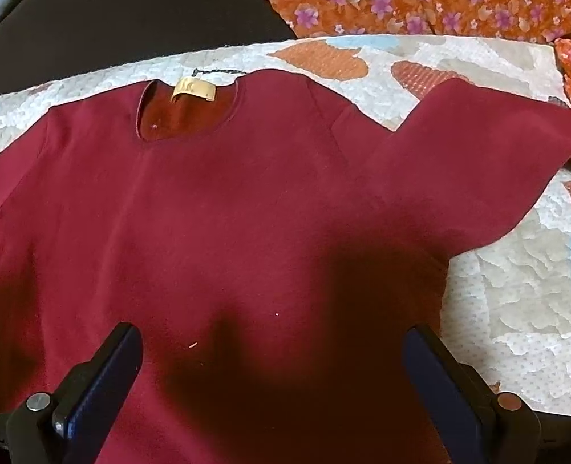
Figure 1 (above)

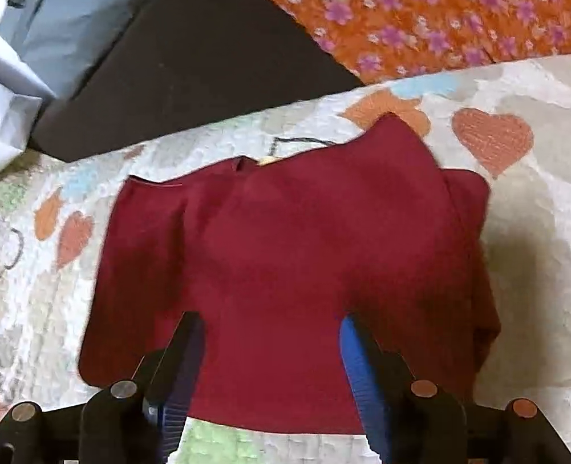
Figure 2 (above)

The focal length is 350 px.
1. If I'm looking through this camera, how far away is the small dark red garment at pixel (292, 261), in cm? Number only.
29.0
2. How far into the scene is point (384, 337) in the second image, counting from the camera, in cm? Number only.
22.4
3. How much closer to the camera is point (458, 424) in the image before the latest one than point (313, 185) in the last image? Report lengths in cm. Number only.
25.4
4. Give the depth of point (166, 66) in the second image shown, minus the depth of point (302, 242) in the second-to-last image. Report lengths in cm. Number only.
25.3
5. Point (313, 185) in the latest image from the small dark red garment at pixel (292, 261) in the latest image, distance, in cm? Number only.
7.8
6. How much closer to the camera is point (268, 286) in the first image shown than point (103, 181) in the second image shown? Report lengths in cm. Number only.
31.7
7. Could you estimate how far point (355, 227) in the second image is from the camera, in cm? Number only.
28.1
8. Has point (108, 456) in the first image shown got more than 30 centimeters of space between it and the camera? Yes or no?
no
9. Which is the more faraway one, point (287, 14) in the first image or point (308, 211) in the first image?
point (287, 14) in the first image
